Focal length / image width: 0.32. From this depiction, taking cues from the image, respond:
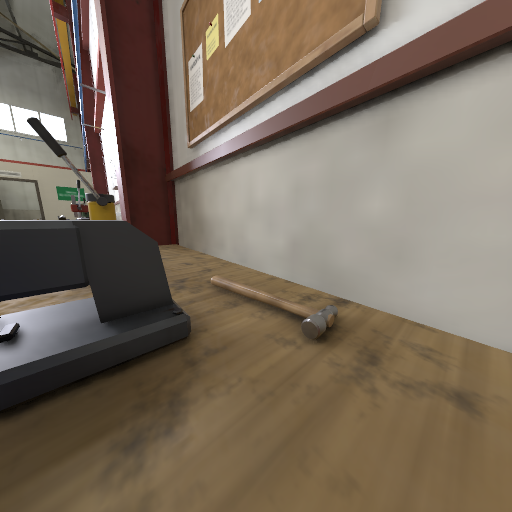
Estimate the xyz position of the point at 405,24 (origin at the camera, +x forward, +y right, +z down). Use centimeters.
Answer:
(33.4, 26.5, -41.0)

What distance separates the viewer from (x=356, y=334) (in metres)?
0.293

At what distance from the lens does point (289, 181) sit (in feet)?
1.848

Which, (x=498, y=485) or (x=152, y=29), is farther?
(x=152, y=29)

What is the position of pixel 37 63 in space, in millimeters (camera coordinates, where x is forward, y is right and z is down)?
(7655, -8865, -7810)

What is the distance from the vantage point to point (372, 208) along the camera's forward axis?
1.336 ft

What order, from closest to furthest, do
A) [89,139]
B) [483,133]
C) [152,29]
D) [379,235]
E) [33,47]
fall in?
[483,133] < [379,235] < [152,29] < [89,139] < [33,47]

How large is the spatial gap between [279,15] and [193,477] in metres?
0.886

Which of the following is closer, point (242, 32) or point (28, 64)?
point (242, 32)

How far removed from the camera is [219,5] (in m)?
0.685

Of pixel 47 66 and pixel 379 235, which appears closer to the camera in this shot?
pixel 379 235

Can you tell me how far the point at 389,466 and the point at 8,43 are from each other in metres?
14.363

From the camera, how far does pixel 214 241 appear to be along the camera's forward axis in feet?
3.143

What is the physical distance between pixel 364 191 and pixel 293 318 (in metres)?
0.316

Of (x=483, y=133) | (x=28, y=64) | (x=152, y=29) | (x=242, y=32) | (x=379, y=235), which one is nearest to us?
(x=483, y=133)

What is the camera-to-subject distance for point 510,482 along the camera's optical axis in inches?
5.08

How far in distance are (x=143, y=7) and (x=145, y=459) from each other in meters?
1.967

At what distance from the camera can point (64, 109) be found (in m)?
8.315

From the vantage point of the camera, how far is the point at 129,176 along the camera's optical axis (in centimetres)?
119.0

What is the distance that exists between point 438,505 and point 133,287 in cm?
33.7

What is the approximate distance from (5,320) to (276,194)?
0.605 m

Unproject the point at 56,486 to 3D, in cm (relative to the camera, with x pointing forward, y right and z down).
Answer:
(12.5, -13.2, 15.2)

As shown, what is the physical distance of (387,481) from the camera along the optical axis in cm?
12.9
